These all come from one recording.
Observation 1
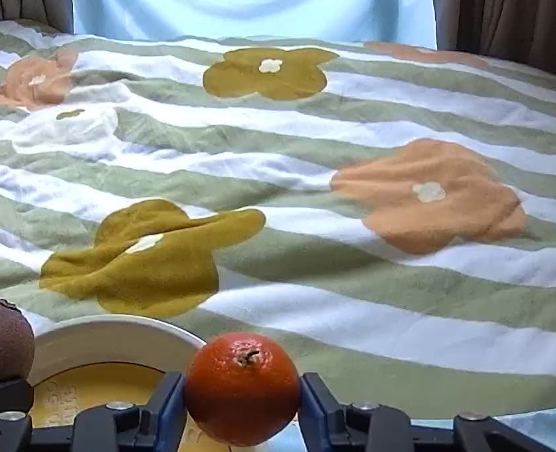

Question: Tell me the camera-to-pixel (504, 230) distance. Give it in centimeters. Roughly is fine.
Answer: Roughly 64 cm

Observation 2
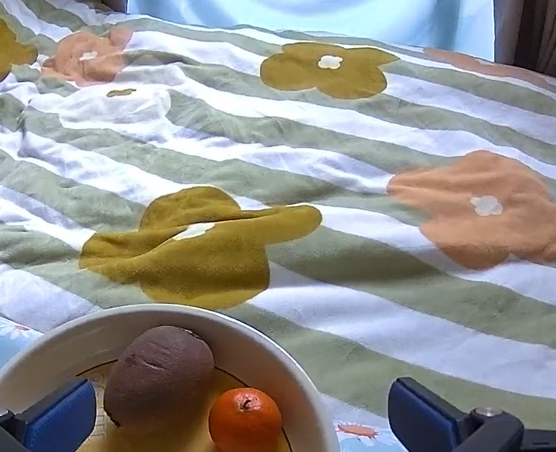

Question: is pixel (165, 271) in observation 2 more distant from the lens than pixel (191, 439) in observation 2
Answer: Yes

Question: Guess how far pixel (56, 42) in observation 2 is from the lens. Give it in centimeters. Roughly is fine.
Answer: Roughly 115 cm

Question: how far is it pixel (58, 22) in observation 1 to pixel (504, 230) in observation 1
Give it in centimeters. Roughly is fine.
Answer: Roughly 146 cm

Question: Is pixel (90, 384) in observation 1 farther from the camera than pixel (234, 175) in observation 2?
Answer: No

